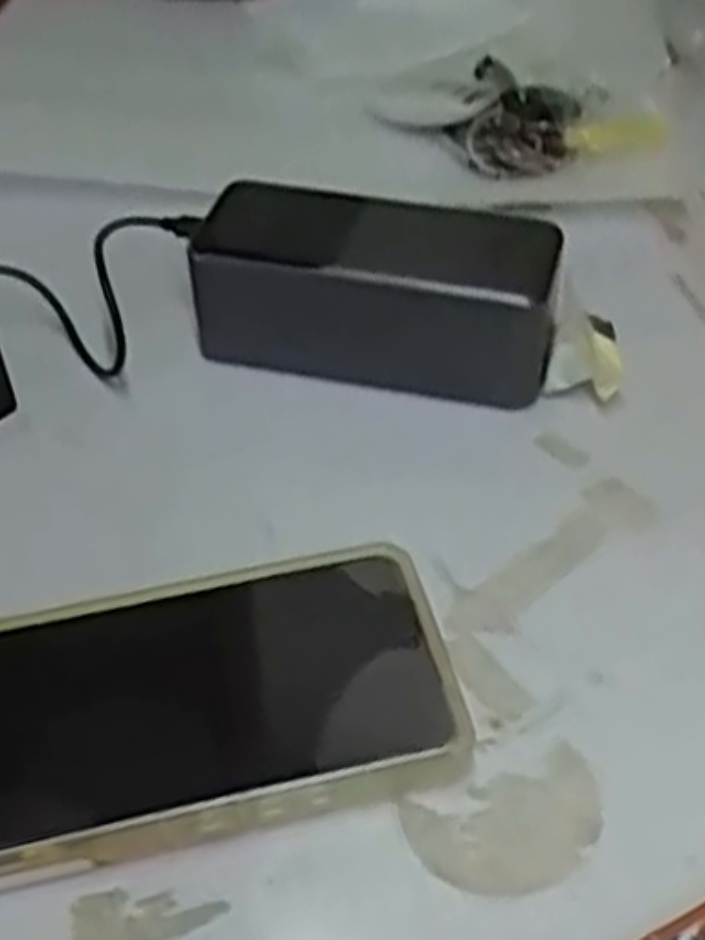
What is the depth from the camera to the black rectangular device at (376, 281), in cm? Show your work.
Edges: (188, 266), (553, 316)
True size across the view ~ 13.7 cm
Size in the image = sqrt((553 - 188)**2 + (316 - 266)**2) = 368 px
Focal length ~ 1240 px
Distance = focal length * true size / size in the image = 1240 * 13.7 / 368 = 46.2 cm
